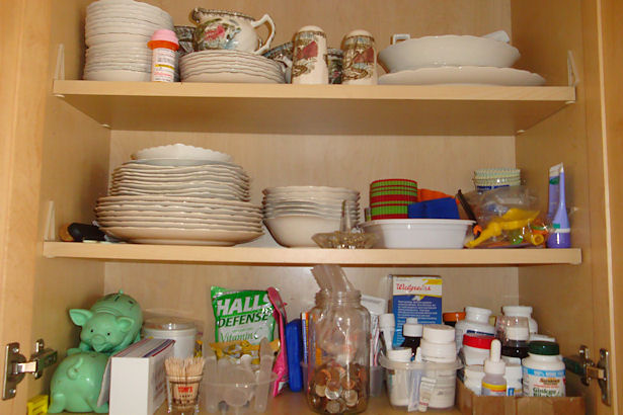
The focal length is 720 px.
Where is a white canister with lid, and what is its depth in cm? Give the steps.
Pixel: (399, 378)
Edge pixels: (398, 406), (399, 347)
Size in pixels = sqrt((399 - 398)**2 + (406 - 347)**2) = 59 px
Physical size ~ 9.0 cm
Depth = focal length * physical size / size in pixels = 720 * 9.0 / 59 = 109.8 cm
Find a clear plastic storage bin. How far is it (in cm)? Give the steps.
Pixel: (413, 380)
Edge pixels: (386, 381), (455, 385)
Size in pixels = sqrt((455 - 386)**2 + (385 - 381)**2) = 69 px
Physical size ~ 10.5 cm
Depth = focal length * physical size / size in pixels = 720 * 10.5 / 69 = 109.6 cm
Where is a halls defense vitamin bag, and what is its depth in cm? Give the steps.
Pixel: (241, 315)
Edge pixels: (212, 304), (274, 327)
Size in pixels = sqrt((274 - 212)**2 + (327 - 304)**2) = 66 px
Physical size ~ 11.4 cm
Depth = focal length * physical size / size in pixels = 720 * 11.4 / 66 = 124.4 cm
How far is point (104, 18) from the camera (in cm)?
112.3
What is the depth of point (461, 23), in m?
1.353
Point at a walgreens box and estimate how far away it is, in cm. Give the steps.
Pixel: (415, 301)
Edge pixels: (394, 346), (429, 275)
Size in pixels = sqrt((429 - 394)**2 + (346 - 275)**2) = 79 px
Physical size ~ 13.2 cm
Depth = focal length * physical size / size in pixels = 720 * 13.2 / 79 = 120.3 cm
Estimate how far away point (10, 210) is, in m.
1.004
